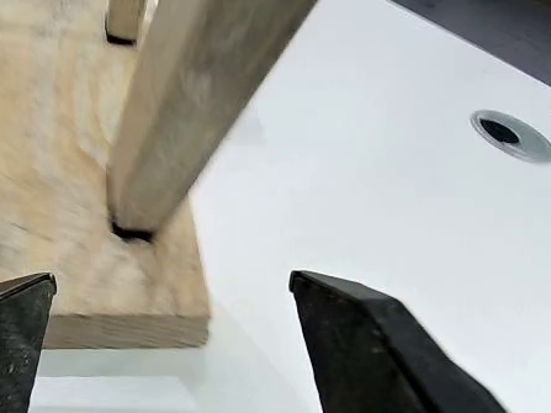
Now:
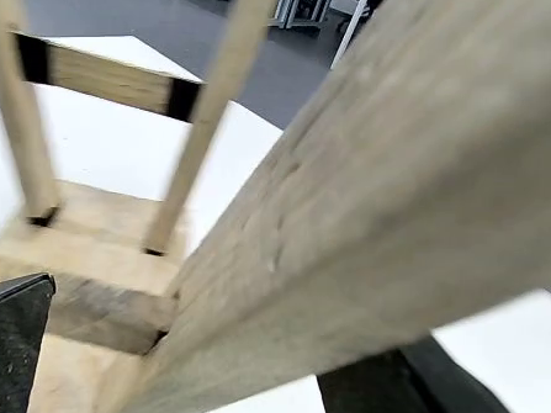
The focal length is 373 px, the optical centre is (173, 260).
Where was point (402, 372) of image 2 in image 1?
on the gripper
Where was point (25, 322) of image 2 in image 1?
on the gripper
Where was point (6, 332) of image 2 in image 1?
on the gripper
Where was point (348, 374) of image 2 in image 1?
on the gripper
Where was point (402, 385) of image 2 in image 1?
on the gripper
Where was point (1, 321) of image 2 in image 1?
on the gripper
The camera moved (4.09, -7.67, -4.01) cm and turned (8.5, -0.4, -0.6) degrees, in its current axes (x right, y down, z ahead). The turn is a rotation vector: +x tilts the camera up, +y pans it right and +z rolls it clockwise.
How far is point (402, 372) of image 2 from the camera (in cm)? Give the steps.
In image 1: it moves with the camera, so can't triangulate
Estimated depth ≈ 6.0 cm
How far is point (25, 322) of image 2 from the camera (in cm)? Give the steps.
In image 1: it moves with the camera, so can't triangulate
Estimated depth ≈ 8.4 cm
